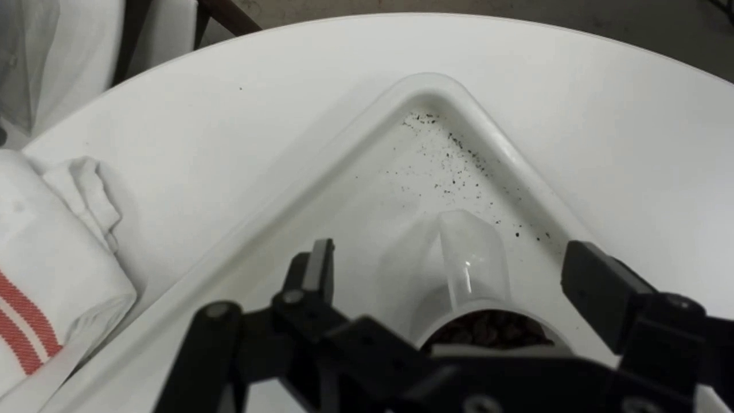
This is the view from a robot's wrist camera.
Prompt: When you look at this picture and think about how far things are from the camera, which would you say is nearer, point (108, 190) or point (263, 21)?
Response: point (108, 190)

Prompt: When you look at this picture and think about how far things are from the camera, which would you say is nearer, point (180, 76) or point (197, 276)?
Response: point (197, 276)

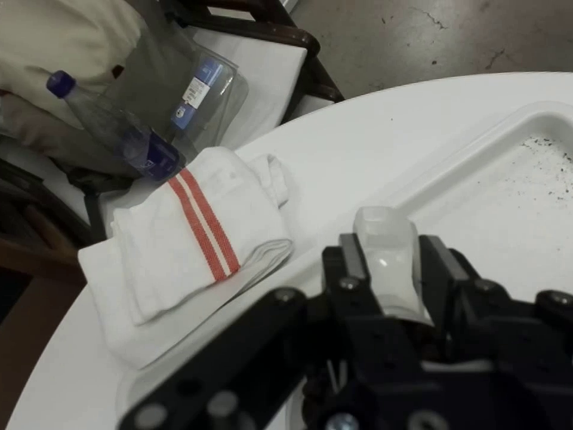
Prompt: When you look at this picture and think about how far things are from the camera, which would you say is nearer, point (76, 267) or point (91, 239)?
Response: point (76, 267)

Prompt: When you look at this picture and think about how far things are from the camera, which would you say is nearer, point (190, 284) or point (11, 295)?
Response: point (190, 284)

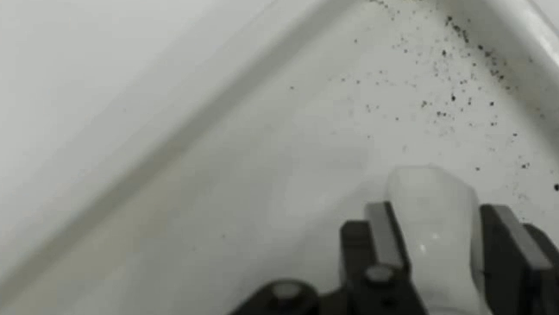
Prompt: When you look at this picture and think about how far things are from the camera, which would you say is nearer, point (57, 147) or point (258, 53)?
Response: point (258, 53)

